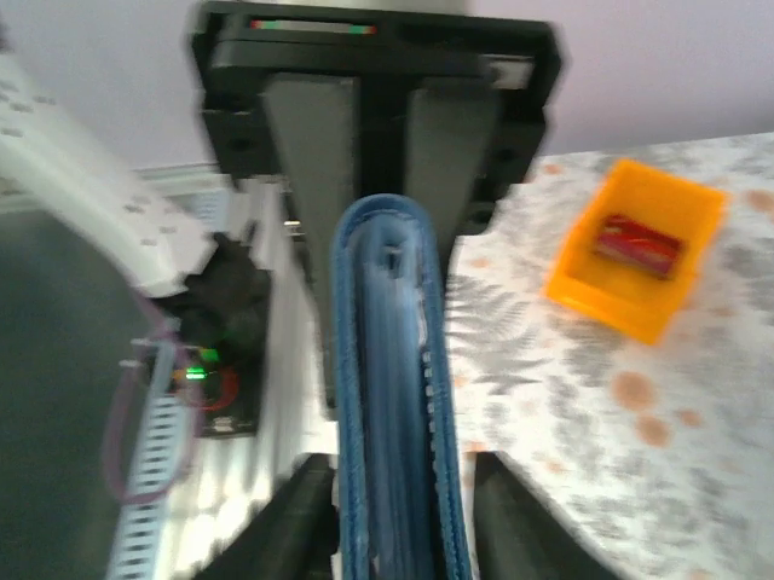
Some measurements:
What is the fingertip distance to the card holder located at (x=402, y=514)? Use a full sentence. Distance from the claw tips to the card holder located at (x=402, y=514) is estimated at 1.4 centimetres.
